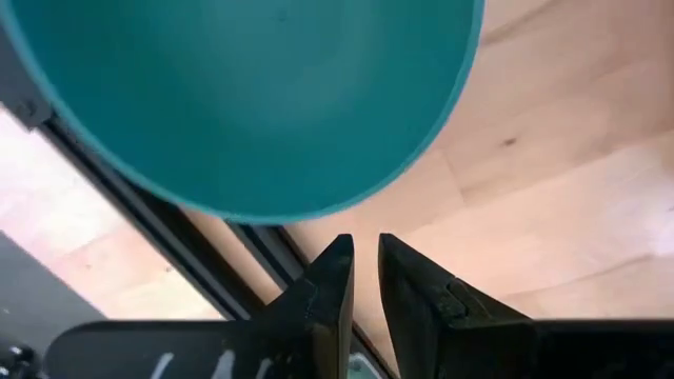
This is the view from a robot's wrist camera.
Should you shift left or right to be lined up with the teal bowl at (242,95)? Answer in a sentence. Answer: To grasp the teal bowl at (242,95), the jaws have to slide left.
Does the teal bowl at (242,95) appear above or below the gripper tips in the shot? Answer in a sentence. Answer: The teal bowl at (242,95) appears above the gripper tips in the shot.
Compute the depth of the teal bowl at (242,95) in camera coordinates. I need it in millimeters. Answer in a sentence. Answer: The estimated depth of the teal bowl at (242,95) from the camera is 174 millimeters.
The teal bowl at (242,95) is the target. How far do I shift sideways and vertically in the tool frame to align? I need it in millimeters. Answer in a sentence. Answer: Aligning the claw with the teal bowl at (242,95) in the end effector's frame takes 60 millimeters left and 43 millimeters up.
